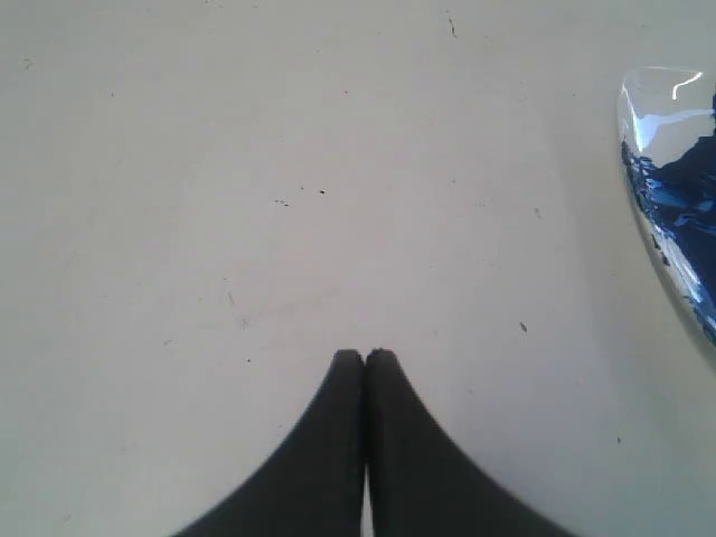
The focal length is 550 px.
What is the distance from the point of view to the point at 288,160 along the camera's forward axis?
338 mm

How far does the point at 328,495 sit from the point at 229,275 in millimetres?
222

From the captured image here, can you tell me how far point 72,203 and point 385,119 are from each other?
196 mm

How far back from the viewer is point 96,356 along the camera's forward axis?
0.822 ft

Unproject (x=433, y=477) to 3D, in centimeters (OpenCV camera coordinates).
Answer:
(1.0, 3.0, 7.1)

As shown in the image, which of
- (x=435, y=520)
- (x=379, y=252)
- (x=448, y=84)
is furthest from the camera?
(x=448, y=84)

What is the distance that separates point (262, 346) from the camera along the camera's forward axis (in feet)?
0.83

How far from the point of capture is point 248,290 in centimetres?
27.3

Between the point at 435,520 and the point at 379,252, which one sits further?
the point at 379,252

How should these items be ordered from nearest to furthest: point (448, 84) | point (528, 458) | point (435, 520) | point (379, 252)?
point (435, 520) < point (528, 458) < point (379, 252) < point (448, 84)

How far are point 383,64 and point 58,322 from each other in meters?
0.27

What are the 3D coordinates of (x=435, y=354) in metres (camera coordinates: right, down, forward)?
(0.036, 0.050, 0.248)

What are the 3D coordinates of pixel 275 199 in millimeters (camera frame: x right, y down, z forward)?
(-46, -25, 316)

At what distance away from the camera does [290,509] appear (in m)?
0.06

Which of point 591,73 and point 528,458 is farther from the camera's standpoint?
point 591,73

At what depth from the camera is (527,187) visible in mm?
318

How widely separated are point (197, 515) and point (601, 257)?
22.0 cm

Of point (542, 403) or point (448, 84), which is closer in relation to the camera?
point (542, 403)

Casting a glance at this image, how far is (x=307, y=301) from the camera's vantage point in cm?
26.8

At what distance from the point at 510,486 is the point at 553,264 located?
11.5 centimetres

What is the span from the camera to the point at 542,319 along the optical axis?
25.9 cm

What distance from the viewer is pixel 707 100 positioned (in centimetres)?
34.9

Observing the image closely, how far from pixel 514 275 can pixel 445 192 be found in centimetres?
6.6
